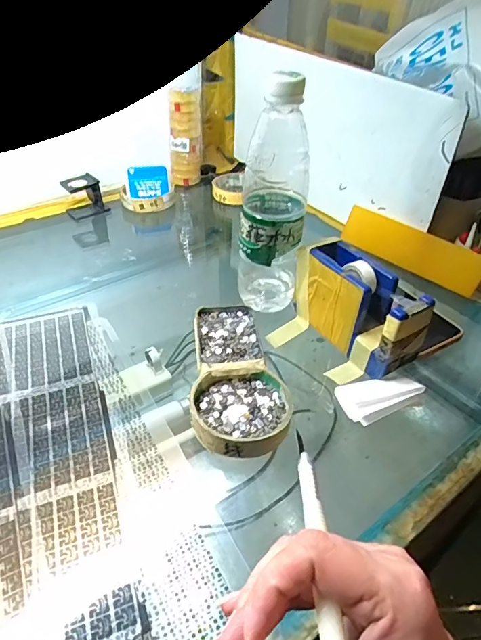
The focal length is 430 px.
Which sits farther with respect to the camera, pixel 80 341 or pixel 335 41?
pixel 335 41

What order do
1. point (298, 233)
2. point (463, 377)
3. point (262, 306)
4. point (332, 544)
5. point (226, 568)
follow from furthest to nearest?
point (463, 377), point (262, 306), point (298, 233), point (226, 568), point (332, 544)

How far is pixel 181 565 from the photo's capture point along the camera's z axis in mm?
274

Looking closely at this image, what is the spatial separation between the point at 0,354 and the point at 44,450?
13.2 centimetres

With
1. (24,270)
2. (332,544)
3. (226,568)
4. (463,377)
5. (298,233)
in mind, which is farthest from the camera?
(24,270)

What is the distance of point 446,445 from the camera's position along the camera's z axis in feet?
1.826

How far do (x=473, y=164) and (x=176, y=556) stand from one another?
57.0 centimetres

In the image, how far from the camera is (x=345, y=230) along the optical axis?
609 millimetres

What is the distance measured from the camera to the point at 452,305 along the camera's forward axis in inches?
21.70

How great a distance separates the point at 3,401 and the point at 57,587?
0.559 feet

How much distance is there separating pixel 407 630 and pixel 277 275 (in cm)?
38.4

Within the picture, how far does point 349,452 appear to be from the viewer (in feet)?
1.778

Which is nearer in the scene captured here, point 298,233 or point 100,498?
point 100,498

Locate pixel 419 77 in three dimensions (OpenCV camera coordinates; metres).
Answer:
(0.215, -0.292, 0.523)

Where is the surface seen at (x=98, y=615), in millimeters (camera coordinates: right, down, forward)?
(-82, 171, 250)

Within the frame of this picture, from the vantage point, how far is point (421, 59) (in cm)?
55.2

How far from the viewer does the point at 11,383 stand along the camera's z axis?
1.271 feet

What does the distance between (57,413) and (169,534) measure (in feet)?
0.471

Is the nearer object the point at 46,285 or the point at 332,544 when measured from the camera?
the point at 332,544

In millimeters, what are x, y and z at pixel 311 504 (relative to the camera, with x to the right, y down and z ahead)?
(33, 85, 200)

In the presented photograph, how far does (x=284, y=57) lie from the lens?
0.636m

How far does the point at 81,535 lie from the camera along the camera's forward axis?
0.286m

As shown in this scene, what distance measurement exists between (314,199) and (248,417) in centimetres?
44.3
